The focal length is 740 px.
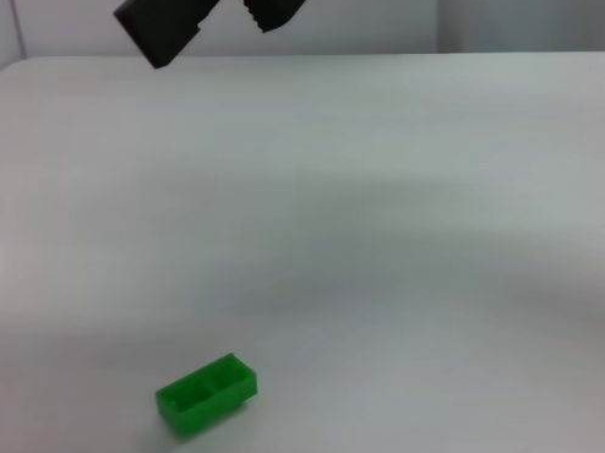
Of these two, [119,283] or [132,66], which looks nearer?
[119,283]

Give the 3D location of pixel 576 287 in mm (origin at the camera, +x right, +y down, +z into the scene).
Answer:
(114, 25, 317)

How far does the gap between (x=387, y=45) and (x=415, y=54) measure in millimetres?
45

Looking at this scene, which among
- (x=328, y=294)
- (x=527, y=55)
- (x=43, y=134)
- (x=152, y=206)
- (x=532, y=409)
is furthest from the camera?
(x=527, y=55)

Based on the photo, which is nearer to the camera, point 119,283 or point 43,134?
point 119,283

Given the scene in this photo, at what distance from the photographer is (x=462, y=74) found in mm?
594

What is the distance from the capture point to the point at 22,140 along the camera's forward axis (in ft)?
1.689

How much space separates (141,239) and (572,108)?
30.6 cm

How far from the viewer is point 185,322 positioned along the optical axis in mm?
309

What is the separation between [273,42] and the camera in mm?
697

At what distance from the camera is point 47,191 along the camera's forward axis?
17.15 inches

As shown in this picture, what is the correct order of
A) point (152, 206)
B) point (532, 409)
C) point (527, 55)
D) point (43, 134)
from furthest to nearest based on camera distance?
point (527, 55) > point (43, 134) > point (152, 206) > point (532, 409)

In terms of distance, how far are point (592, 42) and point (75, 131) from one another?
1.524ft

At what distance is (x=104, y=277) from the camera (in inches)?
13.58

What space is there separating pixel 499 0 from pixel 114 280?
48.1 centimetres

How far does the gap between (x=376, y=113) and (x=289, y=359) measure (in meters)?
0.278

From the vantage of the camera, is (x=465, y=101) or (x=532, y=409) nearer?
(x=532, y=409)

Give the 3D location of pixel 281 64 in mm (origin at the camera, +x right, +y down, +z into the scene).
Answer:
(-19, -142, 652)

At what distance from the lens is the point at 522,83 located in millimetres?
563

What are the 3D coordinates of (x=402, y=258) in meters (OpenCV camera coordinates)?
(0.046, 0.015, 0.345)

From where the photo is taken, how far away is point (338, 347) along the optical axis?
289 mm

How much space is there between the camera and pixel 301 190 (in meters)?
0.418

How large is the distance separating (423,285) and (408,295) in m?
0.010
